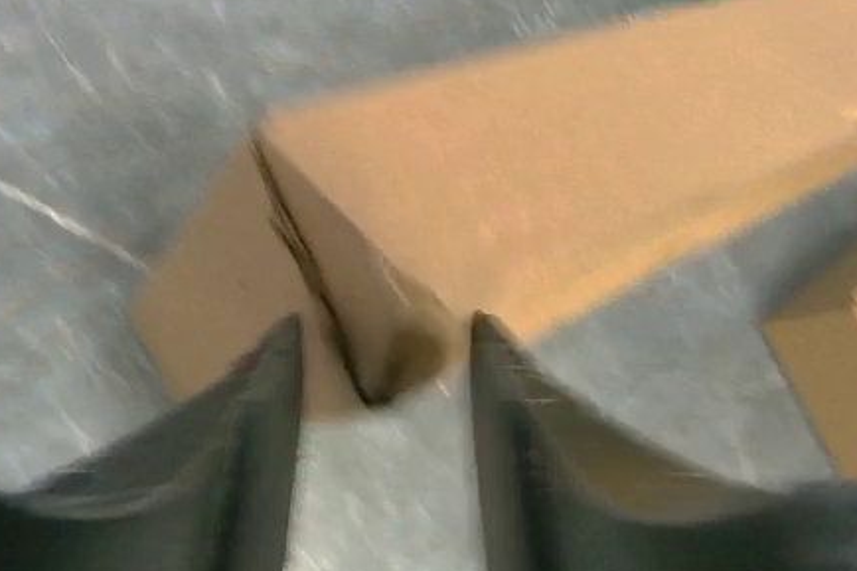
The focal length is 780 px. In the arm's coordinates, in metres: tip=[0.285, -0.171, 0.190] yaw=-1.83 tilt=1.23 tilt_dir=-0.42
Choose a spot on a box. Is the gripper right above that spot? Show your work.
Box: pixel (512, 184)
Going straight down, the gripper lands at: (383, 338)
Gap right in the picture ~ 0.021 m
Gap up in the picture ~ 0.029 m
Picture right, in the arm's axes = (cos(yaw), sin(yaw)) = (cos(-1.83), sin(-1.83)) = (-0.256, -0.967)
Picture up, in the arm's axes = (-sin(yaw), cos(yaw)) = (0.967, -0.256)
Move = gap right * picture right + gap up * picture up = 0.021 * (-0.256, -0.967) + 0.029 * (0.967, -0.256) = (0.023, -0.028) m
Goal = tip + move = (0.285, -0.171) + (0.023, -0.028) = (0.308, -0.199) m
Distance to move = sqrt(0.023**2 + (-0.028)**2) = 0.036 m
Lined up (within 0.02 m)? 0.036 >= 0.02, so no
